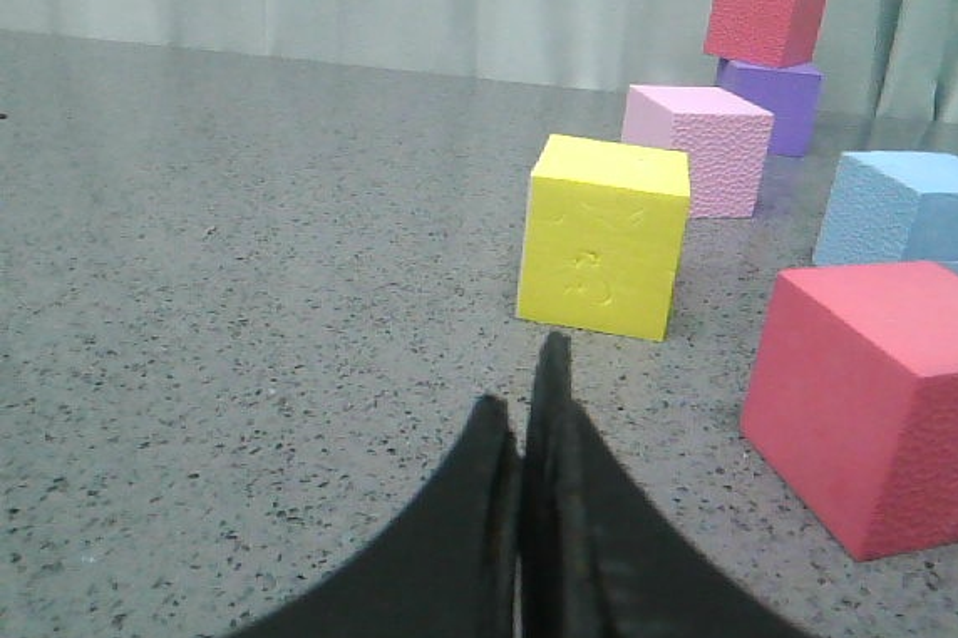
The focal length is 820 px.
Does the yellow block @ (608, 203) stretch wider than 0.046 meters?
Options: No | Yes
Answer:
Yes
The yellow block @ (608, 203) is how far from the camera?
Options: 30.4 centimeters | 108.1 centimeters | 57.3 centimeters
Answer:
30.4 centimeters
